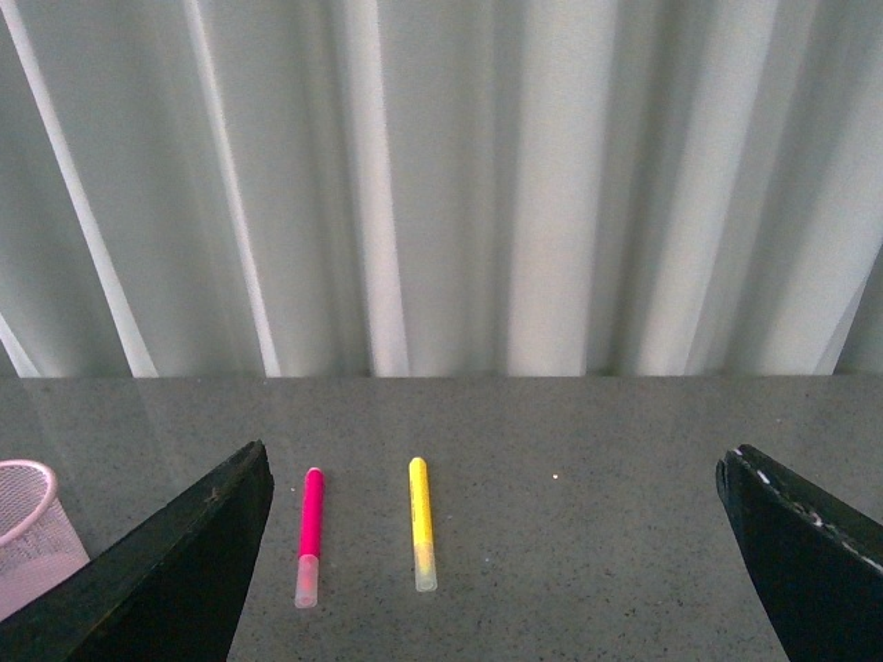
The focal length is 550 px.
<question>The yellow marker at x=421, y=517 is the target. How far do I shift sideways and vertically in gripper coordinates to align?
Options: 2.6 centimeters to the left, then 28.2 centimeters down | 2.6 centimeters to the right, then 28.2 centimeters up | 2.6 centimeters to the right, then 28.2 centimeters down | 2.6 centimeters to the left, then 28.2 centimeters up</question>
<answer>2.6 centimeters to the left, then 28.2 centimeters down</answer>
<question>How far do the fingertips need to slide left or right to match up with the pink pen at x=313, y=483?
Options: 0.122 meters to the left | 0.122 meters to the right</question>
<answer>0.122 meters to the left</answer>
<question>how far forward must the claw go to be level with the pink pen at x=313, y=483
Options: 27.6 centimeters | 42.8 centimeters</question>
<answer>27.6 centimeters</answer>
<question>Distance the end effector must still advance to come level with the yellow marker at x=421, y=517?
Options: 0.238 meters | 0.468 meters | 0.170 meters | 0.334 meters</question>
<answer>0.238 meters</answer>
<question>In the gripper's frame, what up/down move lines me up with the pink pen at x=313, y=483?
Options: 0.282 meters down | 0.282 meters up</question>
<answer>0.282 meters down</answer>
